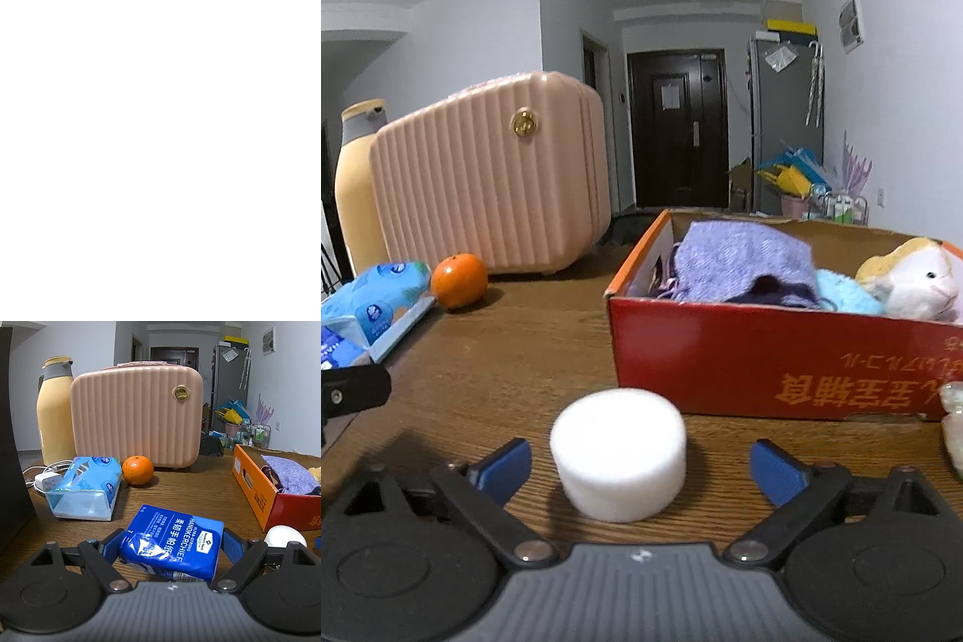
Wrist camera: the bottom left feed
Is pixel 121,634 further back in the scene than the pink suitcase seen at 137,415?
No
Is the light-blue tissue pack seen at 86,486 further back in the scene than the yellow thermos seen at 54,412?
No
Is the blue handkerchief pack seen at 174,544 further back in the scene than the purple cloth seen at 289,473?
No
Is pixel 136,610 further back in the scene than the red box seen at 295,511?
No
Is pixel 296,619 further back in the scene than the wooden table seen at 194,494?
No
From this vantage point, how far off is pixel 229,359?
I'd say 2267 millimeters.
